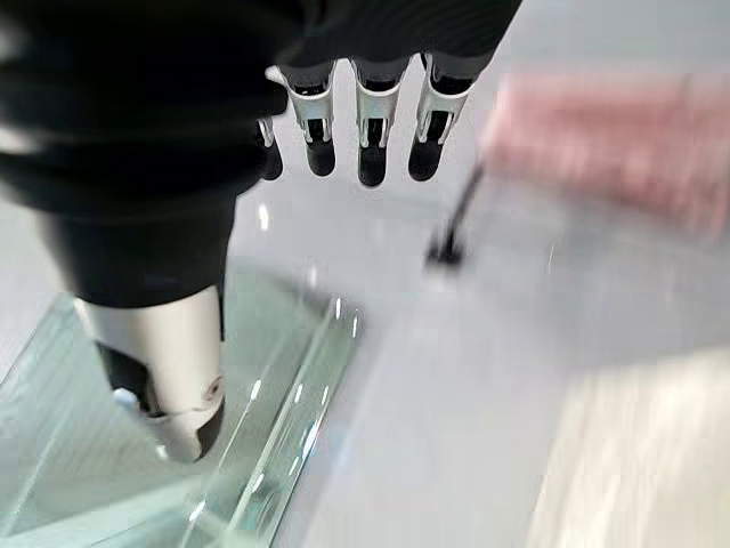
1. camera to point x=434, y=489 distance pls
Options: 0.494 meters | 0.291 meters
0.494 meters
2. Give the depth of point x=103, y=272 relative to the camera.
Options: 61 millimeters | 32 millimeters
61 millimeters
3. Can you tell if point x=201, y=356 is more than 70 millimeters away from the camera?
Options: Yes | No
Yes
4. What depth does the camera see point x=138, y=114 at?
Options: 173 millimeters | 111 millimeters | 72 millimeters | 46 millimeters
46 millimeters
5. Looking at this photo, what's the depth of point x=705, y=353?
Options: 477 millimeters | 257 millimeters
477 millimeters
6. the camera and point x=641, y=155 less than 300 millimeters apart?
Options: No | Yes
No
